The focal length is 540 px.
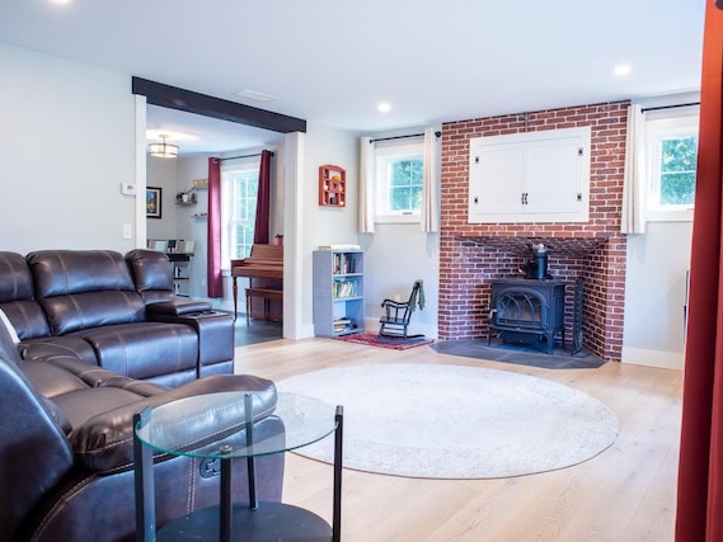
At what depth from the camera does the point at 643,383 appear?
414cm

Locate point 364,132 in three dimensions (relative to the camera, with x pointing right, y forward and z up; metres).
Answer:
(0.03, 6.50, 1.66)

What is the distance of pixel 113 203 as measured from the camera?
14.2 ft

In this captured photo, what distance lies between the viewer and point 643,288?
481 cm

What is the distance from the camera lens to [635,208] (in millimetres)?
4671

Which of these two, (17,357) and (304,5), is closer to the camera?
(17,357)

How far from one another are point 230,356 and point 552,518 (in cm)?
250

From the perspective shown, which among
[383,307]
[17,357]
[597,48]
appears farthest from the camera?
[383,307]

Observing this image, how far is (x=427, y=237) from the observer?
19.9 ft

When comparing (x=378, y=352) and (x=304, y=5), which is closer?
(x=304, y=5)

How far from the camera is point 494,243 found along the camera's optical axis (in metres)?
5.83

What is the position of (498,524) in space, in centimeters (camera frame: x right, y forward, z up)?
(53, 206, -97)

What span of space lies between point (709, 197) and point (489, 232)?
481 cm

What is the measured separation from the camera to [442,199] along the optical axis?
590cm

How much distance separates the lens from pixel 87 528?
1250 millimetres

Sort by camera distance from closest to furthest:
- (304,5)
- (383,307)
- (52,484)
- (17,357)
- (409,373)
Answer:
(52,484) < (17,357) < (304,5) < (409,373) < (383,307)

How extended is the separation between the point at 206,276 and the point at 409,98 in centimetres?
489

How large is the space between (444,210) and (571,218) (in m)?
1.35

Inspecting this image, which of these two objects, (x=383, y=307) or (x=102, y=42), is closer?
(x=102, y=42)

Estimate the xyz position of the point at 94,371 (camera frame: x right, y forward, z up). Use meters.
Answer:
(-1.23, 2.52, -0.46)

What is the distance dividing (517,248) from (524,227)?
563 mm

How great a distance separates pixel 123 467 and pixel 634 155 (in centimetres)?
471

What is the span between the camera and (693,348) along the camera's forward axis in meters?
0.86
